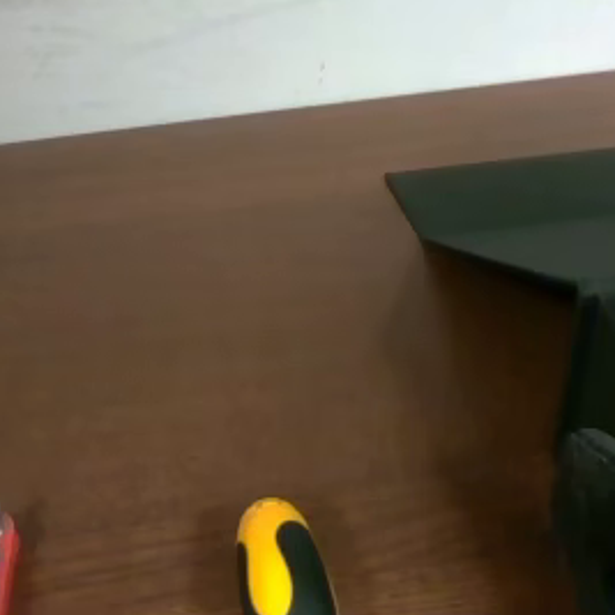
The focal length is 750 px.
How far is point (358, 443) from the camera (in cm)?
32.0
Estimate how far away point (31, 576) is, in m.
0.28
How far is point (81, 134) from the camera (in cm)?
63.9
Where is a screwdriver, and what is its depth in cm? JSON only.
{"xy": [298, 567], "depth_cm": 23.9}
